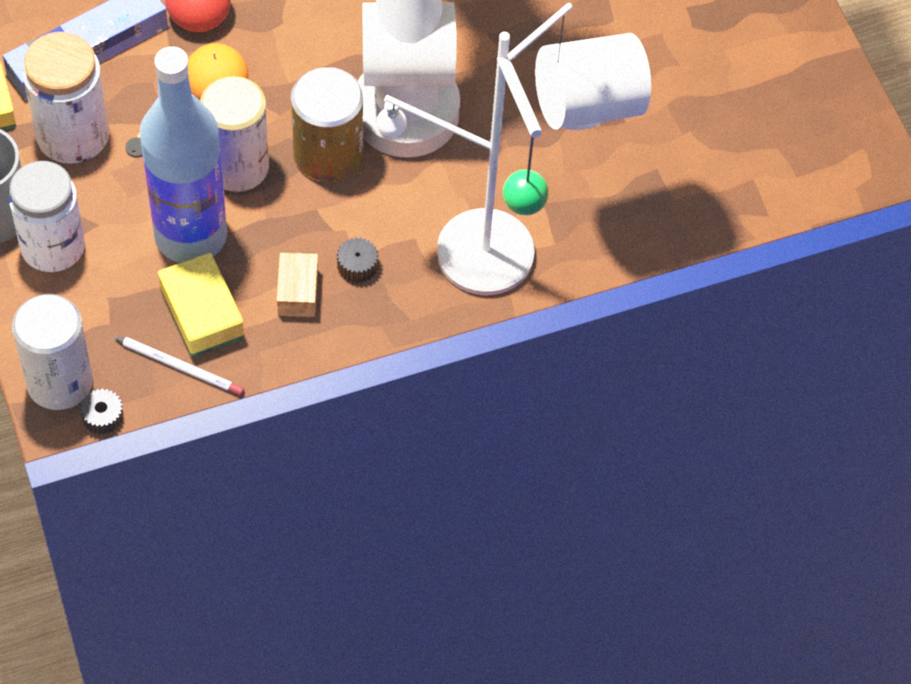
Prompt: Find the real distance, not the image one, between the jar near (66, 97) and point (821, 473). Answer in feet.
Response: 3

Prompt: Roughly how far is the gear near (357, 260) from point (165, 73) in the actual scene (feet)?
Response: 1

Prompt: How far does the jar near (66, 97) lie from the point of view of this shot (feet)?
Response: 8

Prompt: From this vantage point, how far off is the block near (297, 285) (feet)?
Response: 8

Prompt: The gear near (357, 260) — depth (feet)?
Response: 8

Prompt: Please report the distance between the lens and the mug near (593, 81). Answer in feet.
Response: 8

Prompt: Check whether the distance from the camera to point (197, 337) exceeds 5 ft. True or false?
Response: True

